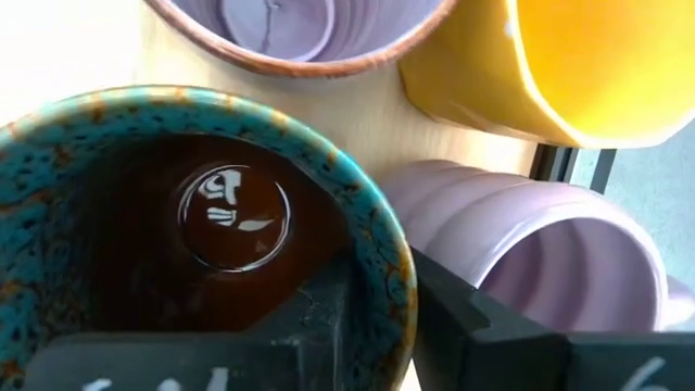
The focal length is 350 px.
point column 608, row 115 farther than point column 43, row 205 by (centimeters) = 4.1
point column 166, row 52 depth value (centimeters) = 19.6
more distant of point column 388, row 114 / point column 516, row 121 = point column 388, row 114
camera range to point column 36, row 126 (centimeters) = 6.2
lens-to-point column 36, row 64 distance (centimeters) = 19.0
